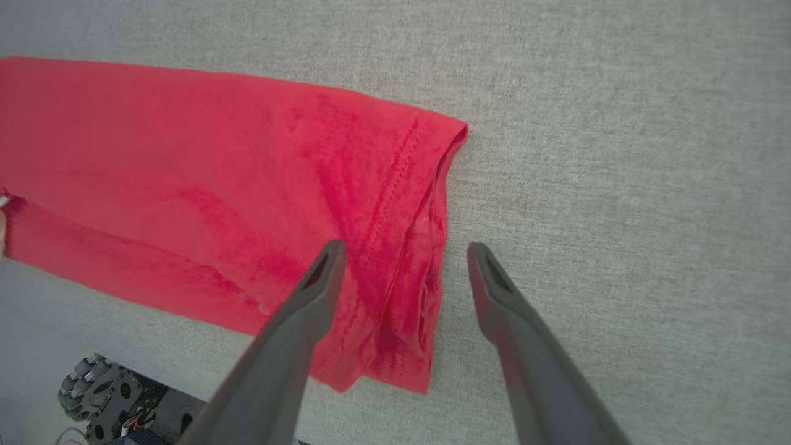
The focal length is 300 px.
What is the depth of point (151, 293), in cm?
17.5
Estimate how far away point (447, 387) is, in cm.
14.0
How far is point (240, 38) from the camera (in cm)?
15.6
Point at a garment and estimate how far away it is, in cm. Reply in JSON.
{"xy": [188, 177], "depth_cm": 15.5}
